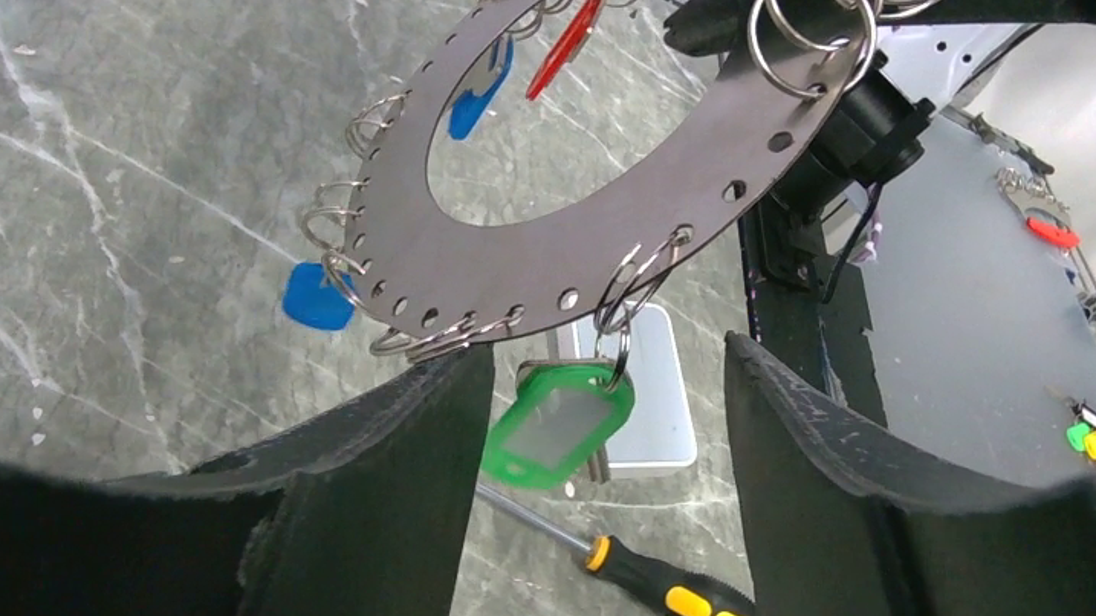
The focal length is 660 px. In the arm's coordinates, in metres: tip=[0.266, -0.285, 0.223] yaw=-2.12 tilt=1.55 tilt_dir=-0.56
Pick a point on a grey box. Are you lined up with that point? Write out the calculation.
Grey box: at (648, 393)
Where the gripper would land if lowered vertically: (607, 344)
Error right in the picture ≈ 0.110 m
Error up in the picture ≈ 0.099 m (as if seen from straight overhead; perspective puts the point's pixel below the landing spot)
Picture right, in the arm's axes = (cos(yaw), sin(yaw)) = (cos(-2.12), sin(-2.12)) = (-0.522, -0.853)
Picture up, in the arm's axes = (-sin(yaw), cos(yaw)) = (0.853, -0.522)
Move = error right · picture right + error up · picture up = 0.110 · (-0.522, -0.853) + 0.099 · (0.853, -0.522) = (0.027, -0.146) m
Target = tip + move = (0.266, -0.285) + (0.027, -0.146) = (0.293, -0.431) m
Distance to move = √(0.027² + (-0.146)²) = 0.148 m
Lined up (within 0.02 m)? 0.148 ≥ 0.02, so no
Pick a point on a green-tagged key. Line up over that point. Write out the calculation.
Green-tagged key: at (557, 424)
Where the gripper would land if lowered vertically: (607, 344)
Error right in the picture ≈ -0.008 m
Error up in the picture ≈ -0.019 m
Picture right, in the arm's axes = (cos(yaw), sin(yaw)) = (cos(-2.12), sin(-2.12)) = (-0.522, -0.853)
Picture up, in the arm's axes = (-sin(yaw), cos(yaw)) = (0.853, -0.522)
Move = error right · picture right + error up · picture up = -0.008 · (-0.522, -0.853) + (-0.019) · (0.853, -0.522) = (-0.012, 0.017) m
Target = tip + move = (0.266, -0.285) + (-0.012, 0.017) = (0.254, -0.268) m
Distance to move = √((-0.012)² + 0.017²) = 0.021 m
Already lined up (within 0.02 m)? 0.021 ≥ 0.02, so no
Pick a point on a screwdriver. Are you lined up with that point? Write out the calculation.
Screwdriver: at (661, 596)
Where the gripper would land if lowered vertically: (607, 344)
Error right in the picture ≈ 0.120 m
Error up in the picture ≈ -0.008 m
Picture right, in the arm's axes = (cos(yaw), sin(yaw)) = (cos(-2.12), sin(-2.12)) = (-0.522, -0.853)
Picture up, in the arm's axes = (-sin(yaw), cos(yaw)) = (0.853, -0.522)
Move = error right · picture right + error up · picture up = 0.120 · (-0.522, -0.853) + (-0.008) · (0.853, -0.522) = (-0.069, -0.098) m
Target = tip + move = (0.266, -0.285) + (-0.069, -0.098) = (0.197, -0.383) m
Distance to move = √((-0.069)² + (-0.098)²) = 0.120 m
Lined up (within 0.02 m)? 0.120 ≥ 0.02, so no
